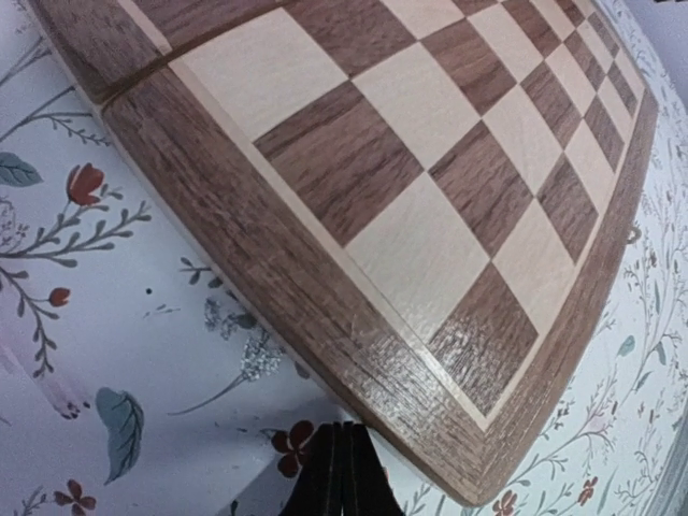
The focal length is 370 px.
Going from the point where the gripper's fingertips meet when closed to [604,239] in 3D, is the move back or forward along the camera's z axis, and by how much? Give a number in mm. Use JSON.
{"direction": "forward", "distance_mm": 25}

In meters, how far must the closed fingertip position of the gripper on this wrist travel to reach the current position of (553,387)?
0.069

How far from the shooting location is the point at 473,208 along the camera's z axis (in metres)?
0.095

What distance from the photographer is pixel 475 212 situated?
94 mm

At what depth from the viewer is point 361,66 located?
0.088 meters

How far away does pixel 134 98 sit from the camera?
64mm

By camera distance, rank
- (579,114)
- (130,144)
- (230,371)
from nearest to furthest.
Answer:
1. (130,144)
2. (230,371)
3. (579,114)

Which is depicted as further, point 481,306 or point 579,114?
point 579,114

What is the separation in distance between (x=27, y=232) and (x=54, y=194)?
0.043 ft

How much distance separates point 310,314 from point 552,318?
78 mm

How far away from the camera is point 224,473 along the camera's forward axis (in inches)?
3.31

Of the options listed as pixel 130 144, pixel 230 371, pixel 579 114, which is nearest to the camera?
pixel 130 144

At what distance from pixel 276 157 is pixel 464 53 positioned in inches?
3.07

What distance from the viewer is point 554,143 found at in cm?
11.4

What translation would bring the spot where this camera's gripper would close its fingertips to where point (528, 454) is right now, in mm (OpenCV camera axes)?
(77, 31, 28)

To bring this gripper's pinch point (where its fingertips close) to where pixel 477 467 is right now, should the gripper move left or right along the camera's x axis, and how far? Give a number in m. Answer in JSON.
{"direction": "right", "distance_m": 0.038}

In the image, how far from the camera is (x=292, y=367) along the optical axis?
95 millimetres

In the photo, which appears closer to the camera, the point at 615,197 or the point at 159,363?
the point at 159,363

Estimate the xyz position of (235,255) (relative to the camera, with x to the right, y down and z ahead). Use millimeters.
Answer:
(-20, 0, 69)

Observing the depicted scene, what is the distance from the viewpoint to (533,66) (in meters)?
0.119

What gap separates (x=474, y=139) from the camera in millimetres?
99

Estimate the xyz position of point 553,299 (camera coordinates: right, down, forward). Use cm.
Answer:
(6.7, 1.5, 10.2)

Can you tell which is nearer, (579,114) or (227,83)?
(227,83)

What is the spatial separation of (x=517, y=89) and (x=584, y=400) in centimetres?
14.2

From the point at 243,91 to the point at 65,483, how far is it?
0.370 feet

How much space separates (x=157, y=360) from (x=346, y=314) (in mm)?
51

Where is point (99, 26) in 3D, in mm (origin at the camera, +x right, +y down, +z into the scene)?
(-58, -54, 63)
